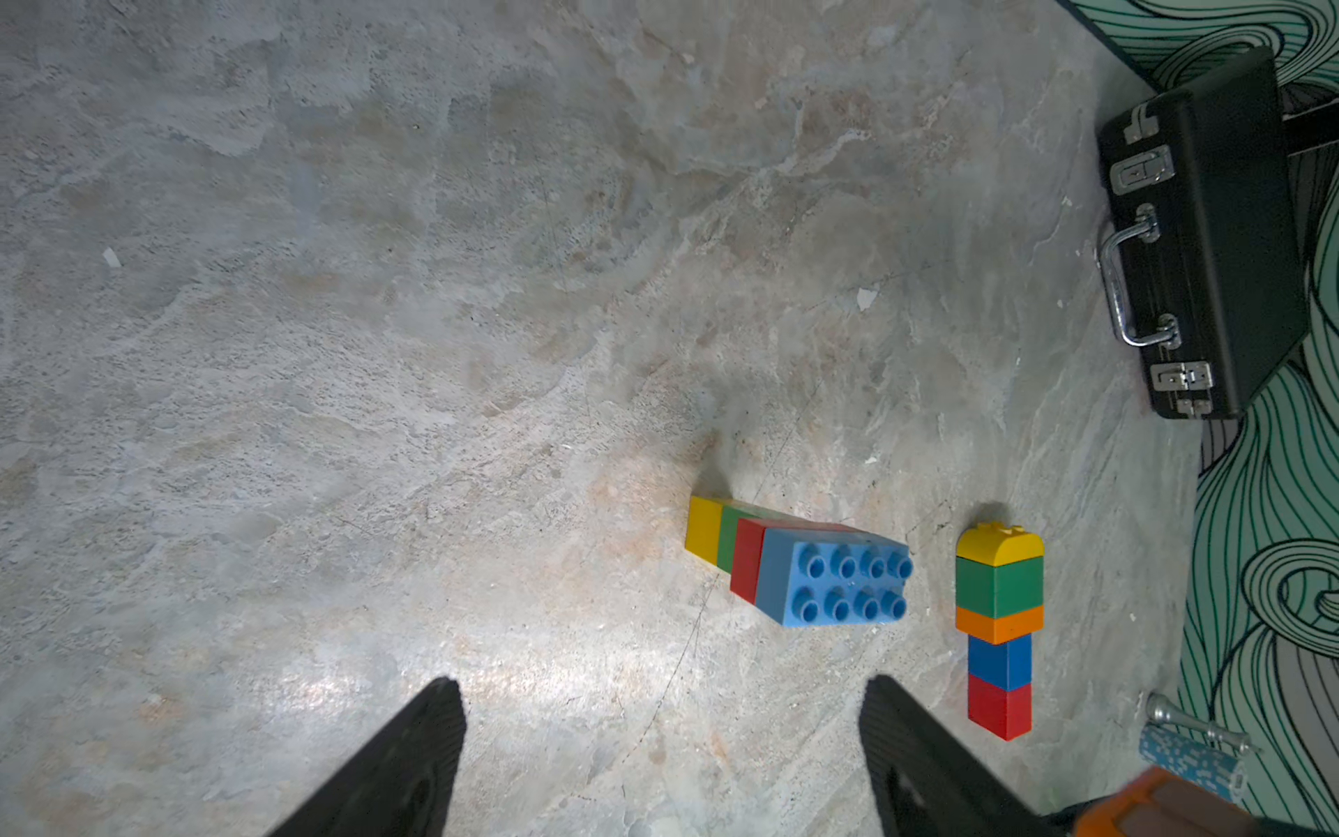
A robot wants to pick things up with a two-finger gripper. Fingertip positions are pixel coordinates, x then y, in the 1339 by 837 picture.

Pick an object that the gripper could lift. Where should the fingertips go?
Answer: [[801, 629], [815, 502]]

